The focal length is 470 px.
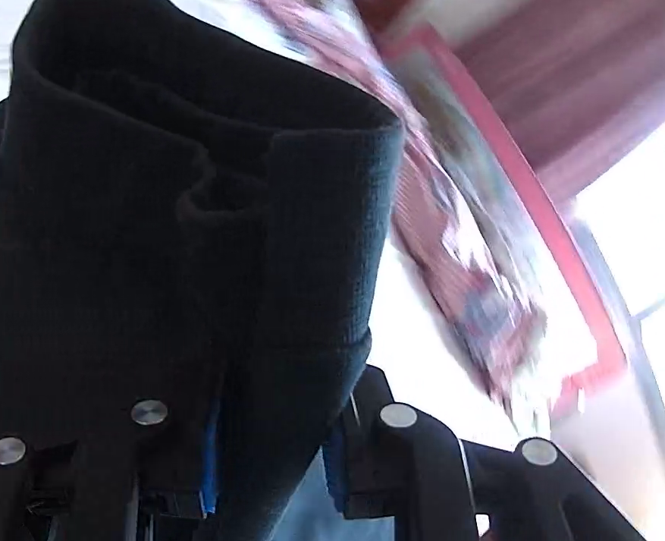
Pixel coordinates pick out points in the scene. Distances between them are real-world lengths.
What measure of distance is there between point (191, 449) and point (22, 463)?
0.029 meters

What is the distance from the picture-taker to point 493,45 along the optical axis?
95.99 inches

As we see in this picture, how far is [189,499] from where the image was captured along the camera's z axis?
0.211 ft

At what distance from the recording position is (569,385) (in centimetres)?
146.2

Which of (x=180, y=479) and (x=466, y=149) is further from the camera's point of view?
(x=466, y=149)

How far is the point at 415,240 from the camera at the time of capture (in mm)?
1023

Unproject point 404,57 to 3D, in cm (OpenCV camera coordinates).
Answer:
(37.1, -100.4, 207.3)

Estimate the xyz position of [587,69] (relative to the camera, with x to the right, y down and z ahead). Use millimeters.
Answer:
(1432, -1022, 2118)

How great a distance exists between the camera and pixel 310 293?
0.263 ft

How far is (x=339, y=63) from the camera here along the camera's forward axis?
1.121 metres

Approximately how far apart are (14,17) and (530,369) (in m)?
1.180

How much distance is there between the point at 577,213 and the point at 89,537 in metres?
2.534

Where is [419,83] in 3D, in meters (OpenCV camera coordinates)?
(0.417, -0.833, 2.000)

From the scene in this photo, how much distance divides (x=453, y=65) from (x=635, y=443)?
199.6 cm

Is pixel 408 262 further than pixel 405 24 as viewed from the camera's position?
No

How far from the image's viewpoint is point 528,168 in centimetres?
168.0

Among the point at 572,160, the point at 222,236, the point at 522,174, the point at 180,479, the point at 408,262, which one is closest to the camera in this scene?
the point at 180,479

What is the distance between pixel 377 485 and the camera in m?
0.073

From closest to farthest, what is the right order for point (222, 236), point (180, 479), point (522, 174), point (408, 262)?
point (180, 479) < point (222, 236) < point (408, 262) < point (522, 174)

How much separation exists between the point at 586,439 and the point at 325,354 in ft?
7.954

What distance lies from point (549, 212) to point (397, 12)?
4.403 ft

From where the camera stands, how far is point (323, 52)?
110.5cm

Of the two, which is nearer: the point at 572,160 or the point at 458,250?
the point at 458,250
